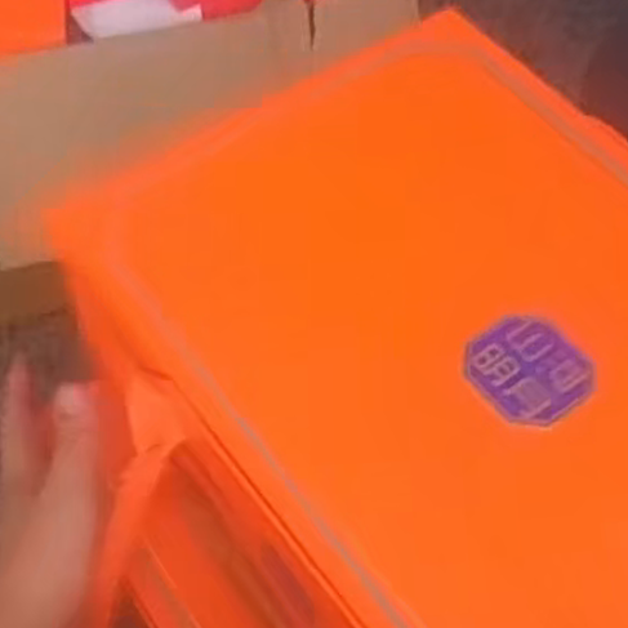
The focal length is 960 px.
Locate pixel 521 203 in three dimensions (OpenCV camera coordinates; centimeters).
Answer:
(9.0, -4.8, 42.7)

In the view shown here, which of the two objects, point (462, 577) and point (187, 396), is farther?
point (187, 396)

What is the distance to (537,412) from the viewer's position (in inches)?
14.57

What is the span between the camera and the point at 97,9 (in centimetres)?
85.4

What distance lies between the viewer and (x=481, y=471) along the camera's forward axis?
357 millimetres

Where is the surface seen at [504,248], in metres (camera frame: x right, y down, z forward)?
(0.081, -0.028, 0.419)

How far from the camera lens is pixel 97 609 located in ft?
1.494

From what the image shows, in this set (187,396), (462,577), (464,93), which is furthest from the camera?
(464,93)

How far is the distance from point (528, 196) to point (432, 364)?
0.318 feet

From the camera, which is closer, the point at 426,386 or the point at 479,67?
the point at 426,386

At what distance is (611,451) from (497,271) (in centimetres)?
9.3

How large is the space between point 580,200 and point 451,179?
2.22 inches

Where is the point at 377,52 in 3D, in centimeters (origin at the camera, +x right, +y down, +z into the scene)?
(3.0, -12.7, 47.2)

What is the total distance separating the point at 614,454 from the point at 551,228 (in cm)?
10.6

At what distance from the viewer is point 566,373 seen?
37.7 centimetres

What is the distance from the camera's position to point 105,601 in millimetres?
461

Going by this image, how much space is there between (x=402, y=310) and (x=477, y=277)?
3.6 cm

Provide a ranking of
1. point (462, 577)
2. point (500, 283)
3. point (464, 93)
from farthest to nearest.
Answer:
point (464, 93)
point (500, 283)
point (462, 577)

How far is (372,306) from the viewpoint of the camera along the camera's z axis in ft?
1.332

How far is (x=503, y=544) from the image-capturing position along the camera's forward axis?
13.44 inches

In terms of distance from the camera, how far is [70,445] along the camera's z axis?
46.4 cm

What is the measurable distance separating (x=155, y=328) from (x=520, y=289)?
151 mm

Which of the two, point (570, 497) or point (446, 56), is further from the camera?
point (446, 56)
